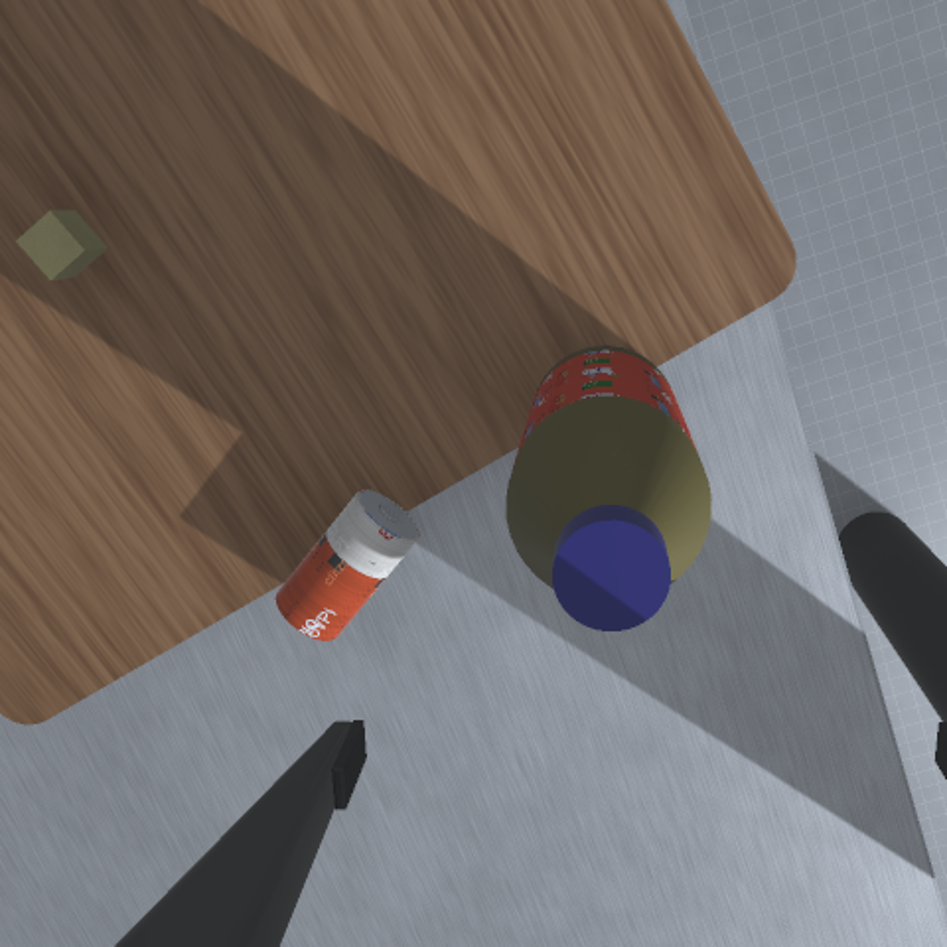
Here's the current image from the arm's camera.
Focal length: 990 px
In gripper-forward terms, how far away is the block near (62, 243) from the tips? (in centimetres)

24.2 centimetres

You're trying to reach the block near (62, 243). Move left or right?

left

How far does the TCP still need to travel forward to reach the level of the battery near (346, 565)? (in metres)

0.228 metres

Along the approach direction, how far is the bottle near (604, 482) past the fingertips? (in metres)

0.101 metres

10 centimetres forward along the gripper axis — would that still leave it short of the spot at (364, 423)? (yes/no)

yes

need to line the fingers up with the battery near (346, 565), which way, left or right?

left

